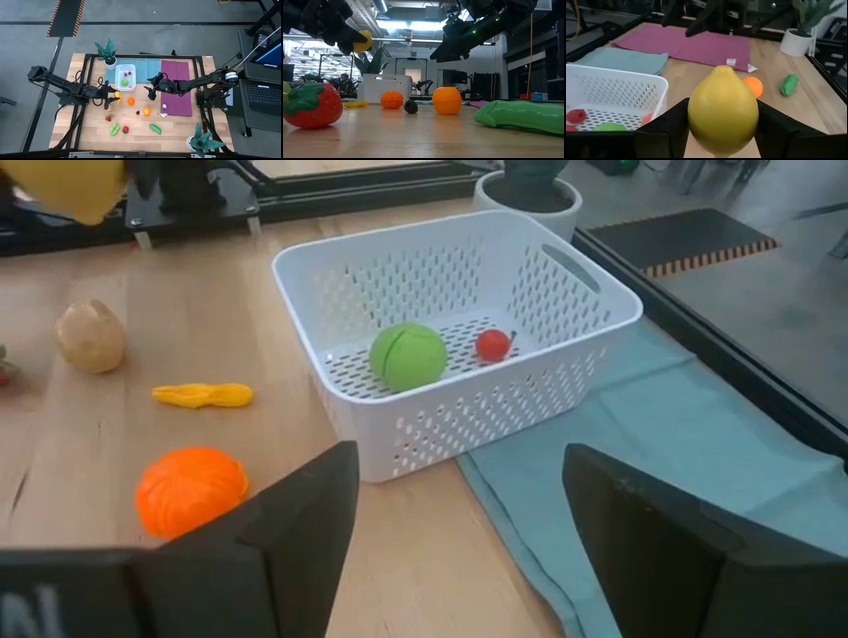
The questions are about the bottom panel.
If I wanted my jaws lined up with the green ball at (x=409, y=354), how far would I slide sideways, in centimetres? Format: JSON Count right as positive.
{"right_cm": -2.0}
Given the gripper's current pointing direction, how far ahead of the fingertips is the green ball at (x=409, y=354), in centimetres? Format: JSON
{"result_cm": 18.1}
